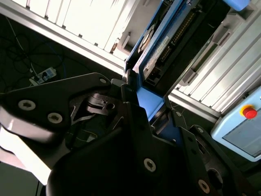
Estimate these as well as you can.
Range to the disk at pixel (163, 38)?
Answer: Around 13.7 centimetres
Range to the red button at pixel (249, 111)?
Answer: Around 40.7 centimetres
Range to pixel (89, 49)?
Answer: Around 38.6 centimetres
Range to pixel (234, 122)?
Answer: Around 44.6 centimetres
